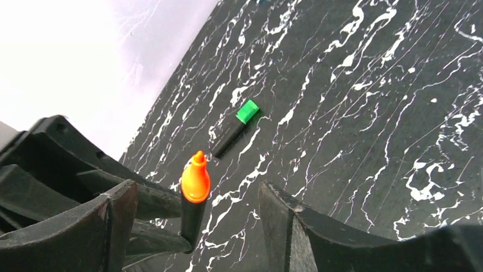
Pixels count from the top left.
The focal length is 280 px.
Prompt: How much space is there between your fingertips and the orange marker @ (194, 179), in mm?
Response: About 4mm.

